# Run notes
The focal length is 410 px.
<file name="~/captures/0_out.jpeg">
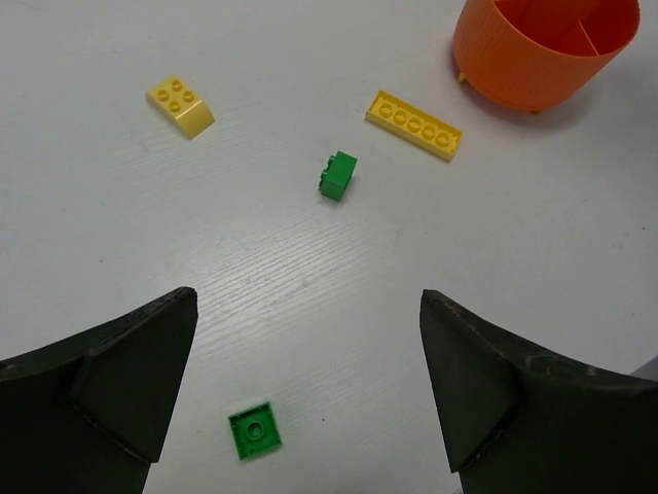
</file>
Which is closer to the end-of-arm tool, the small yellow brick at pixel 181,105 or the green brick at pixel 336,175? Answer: green brick
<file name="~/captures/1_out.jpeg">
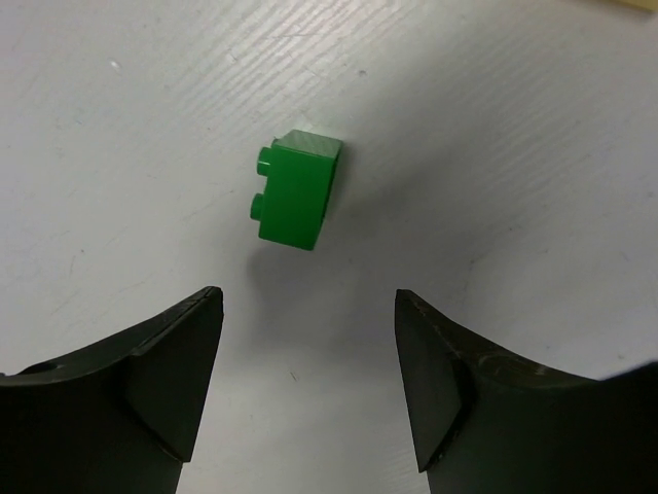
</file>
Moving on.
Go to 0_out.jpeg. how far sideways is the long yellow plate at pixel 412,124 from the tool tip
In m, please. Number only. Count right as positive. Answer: 0.096
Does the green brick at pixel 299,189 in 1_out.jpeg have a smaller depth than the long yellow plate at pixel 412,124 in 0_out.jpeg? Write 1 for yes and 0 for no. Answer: 1
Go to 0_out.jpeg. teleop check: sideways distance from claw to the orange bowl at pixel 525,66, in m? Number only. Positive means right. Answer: 0.187
